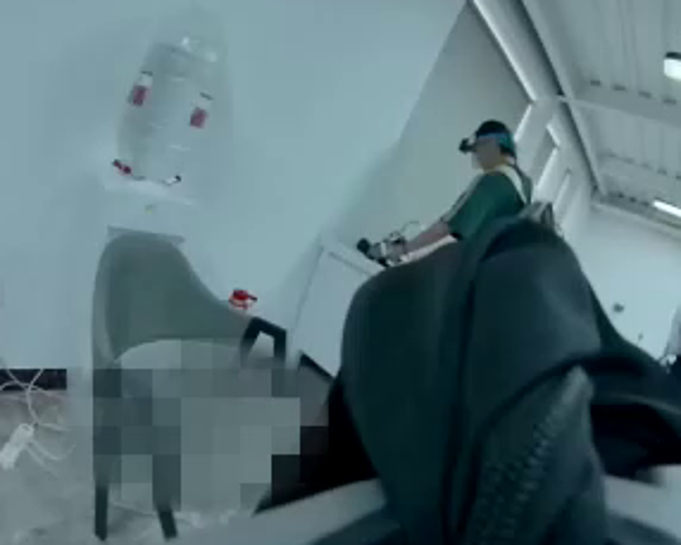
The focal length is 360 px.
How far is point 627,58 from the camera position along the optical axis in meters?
2.302

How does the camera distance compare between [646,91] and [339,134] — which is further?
[646,91]

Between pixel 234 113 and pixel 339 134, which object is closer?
pixel 234 113

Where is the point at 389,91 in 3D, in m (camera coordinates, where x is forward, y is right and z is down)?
(2.072, 0.243, -1.100)

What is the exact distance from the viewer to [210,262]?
5.849 ft

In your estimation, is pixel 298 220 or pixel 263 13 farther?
pixel 298 220

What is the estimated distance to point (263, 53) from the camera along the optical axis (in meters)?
1.489

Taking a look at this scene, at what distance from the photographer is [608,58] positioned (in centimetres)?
249.4

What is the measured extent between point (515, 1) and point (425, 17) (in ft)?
4.320

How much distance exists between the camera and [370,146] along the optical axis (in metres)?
2.171

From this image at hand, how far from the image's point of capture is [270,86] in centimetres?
159.1

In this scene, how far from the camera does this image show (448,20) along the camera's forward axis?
2.092 metres

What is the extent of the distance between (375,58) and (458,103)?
1060 mm

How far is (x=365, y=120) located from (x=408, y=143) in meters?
0.494

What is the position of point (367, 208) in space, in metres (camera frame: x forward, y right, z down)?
(2.399, 0.170, -0.427)

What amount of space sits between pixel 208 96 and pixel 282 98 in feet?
1.190

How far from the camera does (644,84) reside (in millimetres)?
2449

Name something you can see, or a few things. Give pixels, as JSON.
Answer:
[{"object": "bag", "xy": [494, 420]}]
